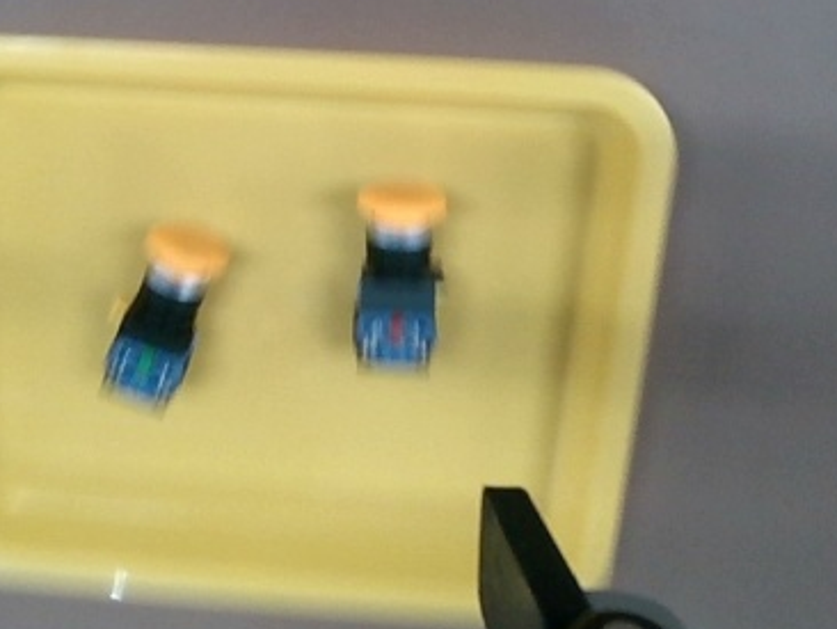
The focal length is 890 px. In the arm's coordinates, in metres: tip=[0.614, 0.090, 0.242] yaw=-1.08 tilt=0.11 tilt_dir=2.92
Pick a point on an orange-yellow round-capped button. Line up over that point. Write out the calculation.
Orange-yellow round-capped button: at (184, 250)
Spot straight below the gripper: (300, 208)
Gap right in the image: about -0.054 m
Gap up in the image: about -0.019 m
Image right, in the arm's axes = (cos(yaw), sin(yaw)) = (cos(-1.08), sin(-1.08)) = (0.471, -0.882)
Image up, in the arm's axes = (-sin(yaw), cos(yaw)) = (0.882, 0.471)
Move = gap right * image right + gap up * image up = -0.054 * (0.471, -0.882) + (-0.019) * (0.882, 0.471) = (-0.042, 0.039) m
Target = tip + move = (0.614, 0.090) + (-0.042, 0.039) = (0.572, 0.129) m
Distance to move = sqrt((-0.042)^2 + 0.039^2) = 0.057 m
Already lined up (within 0.02 m)? 0.057 >= 0.02, so no
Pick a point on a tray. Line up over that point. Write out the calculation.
Tray: at (307, 481)
Spot straight below the gripper: (300, 208)
Gap right in the image: about 0.001 m
Gap up in the image: about -0.141 m
Image right, in the arm's axes = (cos(yaw), sin(yaw)) = (cos(-1.08), sin(-1.08)) = (0.471, -0.882)
Image up, in the arm's axes = (-sin(yaw), cos(yaw)) = (0.882, 0.471)
Move = gap right * image right + gap up * image up = 0.001 * (0.471, -0.882) + (-0.141) * (0.882, 0.471) = (-0.124, -0.067) m
Target = tip + move = (0.614, 0.090) + (-0.124, -0.067) = (0.490, 0.023) m
Distance to move = sqrt((-0.124)^2 + (-0.067)^2) = 0.141 m
Already lined up (within 0.02 m)? 0.141 >= 0.02, so no
